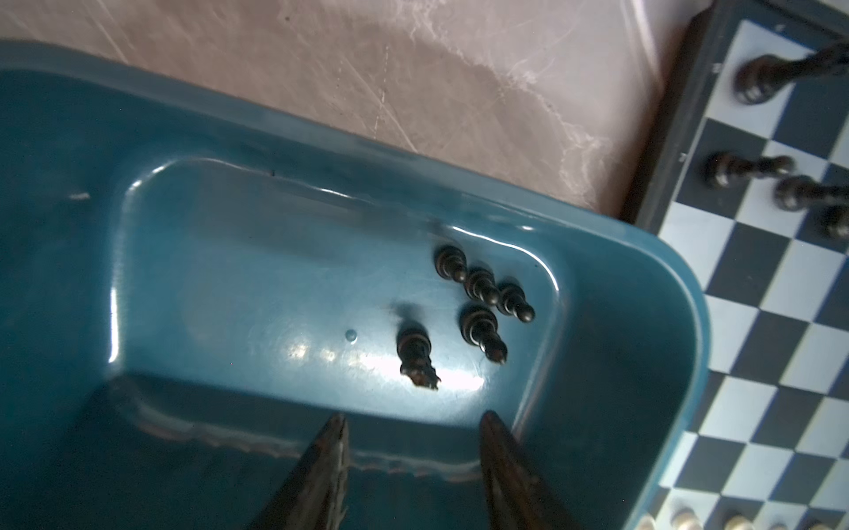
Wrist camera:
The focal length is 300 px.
In my own camera frame, to point at the chessboard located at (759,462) I have to go down.
The along-axis distance from the fingertips to the chessboard works out to 4 centimeters.
The arm's lateral step to align the jaws with the chessboard is 21 centimeters to the right.
